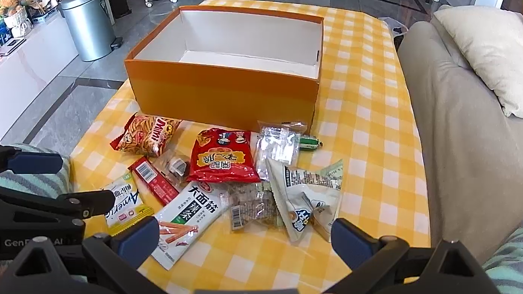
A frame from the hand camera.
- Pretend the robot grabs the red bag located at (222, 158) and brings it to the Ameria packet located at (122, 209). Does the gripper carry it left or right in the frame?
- Left.
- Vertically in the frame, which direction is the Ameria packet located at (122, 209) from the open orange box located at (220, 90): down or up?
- Down.
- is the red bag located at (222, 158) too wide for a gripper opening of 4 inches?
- Nope.
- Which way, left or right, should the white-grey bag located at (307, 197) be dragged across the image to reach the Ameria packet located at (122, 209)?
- Left.
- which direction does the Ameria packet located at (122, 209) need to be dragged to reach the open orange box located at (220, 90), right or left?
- Right.
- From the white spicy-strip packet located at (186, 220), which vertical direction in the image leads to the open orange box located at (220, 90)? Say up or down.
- Up.
